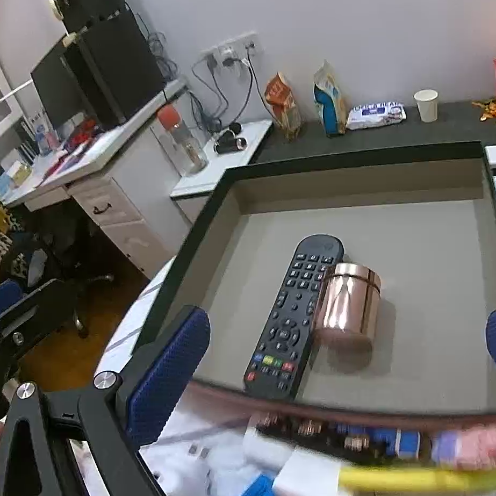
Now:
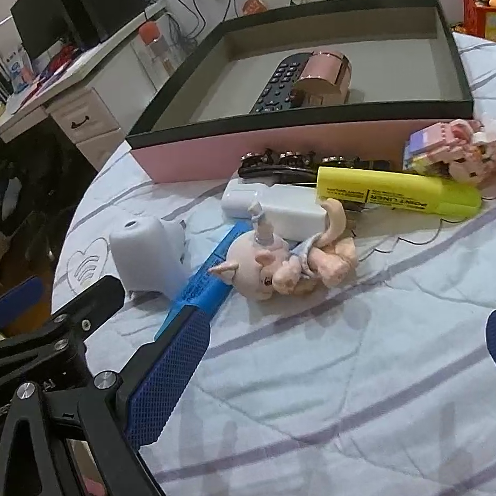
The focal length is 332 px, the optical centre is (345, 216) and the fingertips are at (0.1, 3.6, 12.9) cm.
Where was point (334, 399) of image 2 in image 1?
out of view
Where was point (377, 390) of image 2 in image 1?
out of view
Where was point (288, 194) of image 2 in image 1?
[310, 472]
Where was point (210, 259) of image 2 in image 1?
out of view
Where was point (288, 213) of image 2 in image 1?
out of view
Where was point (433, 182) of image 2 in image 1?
[458, 480]
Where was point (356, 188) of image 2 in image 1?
[378, 486]
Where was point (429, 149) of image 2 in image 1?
[457, 459]
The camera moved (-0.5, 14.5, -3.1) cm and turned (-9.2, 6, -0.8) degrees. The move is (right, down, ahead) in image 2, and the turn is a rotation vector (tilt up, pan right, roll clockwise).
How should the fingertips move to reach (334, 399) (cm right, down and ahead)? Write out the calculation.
Match in image 1: out of view, so can't triangulate
Depth ≈ 15.2 cm
Right of the camera ≈ -0.6 cm
Down from the camera ≈ 9.4 cm
From the fingertips = (right, down, depth) - fingertips = (-0.6, 9.4, 15.2) - (0.1, 3.6, 12.9) = (-0.7, 5.8, 2.3) cm
Between the fingers? no
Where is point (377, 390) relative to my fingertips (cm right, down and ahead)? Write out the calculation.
Match in image 1: out of view, so can't triangulate
Depth ≈ 15.1 cm
Right of the camera ≈ 1.6 cm
Down from the camera ≈ 8.8 cm
From the fingertips = (right, down, depth) - fingertips = (1.6, 8.8, 15.1) - (0.1, 3.6, 12.9) = (1.5, 5.2, 2.2) cm
Between the fingers? no
